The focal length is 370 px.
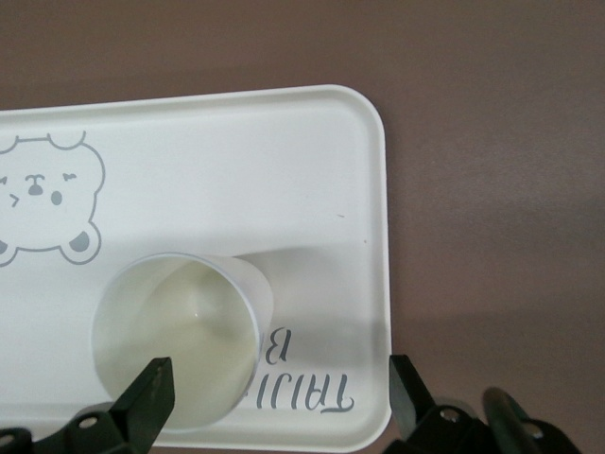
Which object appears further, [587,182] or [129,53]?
[129,53]

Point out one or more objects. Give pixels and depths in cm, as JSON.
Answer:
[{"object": "tray", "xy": [284, 170], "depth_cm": 23.0}, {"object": "cup", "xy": [181, 337], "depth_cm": 21.6}]

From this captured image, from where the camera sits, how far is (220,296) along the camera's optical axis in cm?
23.3

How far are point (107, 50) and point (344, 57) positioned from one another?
159 millimetres

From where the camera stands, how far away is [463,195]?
220mm

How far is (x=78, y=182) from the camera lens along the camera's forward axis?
0.246 m

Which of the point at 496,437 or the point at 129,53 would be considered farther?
the point at 129,53

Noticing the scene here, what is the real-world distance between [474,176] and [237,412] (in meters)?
0.211

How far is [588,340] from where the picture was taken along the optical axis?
21.4cm

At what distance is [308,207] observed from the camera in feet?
0.749

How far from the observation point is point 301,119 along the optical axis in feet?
0.745

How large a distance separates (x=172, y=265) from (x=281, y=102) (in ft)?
0.385

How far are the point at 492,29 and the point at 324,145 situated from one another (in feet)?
0.398

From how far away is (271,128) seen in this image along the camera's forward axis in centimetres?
23.0

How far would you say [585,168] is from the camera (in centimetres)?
21.3

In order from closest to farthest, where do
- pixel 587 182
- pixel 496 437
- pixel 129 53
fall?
pixel 496 437 < pixel 587 182 < pixel 129 53

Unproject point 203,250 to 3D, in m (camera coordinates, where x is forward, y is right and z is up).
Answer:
(0.238, -0.066, -0.014)

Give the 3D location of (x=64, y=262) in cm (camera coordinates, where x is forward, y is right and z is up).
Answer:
(24.9, -16.5, -2.3)
